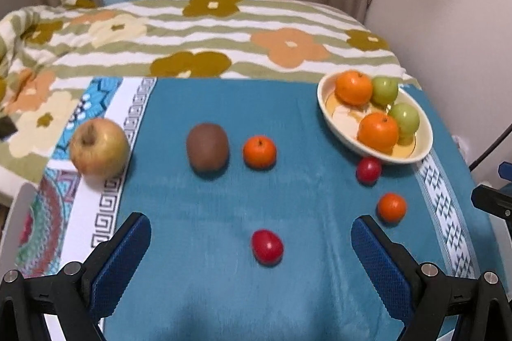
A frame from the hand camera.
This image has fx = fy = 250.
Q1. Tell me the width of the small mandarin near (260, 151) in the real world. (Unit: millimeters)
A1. 39 millimeters.

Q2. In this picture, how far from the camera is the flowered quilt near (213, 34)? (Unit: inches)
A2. 34.2 inches.

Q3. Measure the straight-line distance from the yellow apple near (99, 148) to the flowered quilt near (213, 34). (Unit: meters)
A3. 0.763 meters.

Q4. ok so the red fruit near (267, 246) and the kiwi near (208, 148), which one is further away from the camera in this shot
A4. The kiwi.

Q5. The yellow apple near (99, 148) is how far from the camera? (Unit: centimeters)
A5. 22.8 centimeters.

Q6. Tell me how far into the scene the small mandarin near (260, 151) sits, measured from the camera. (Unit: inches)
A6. 11.1 inches.

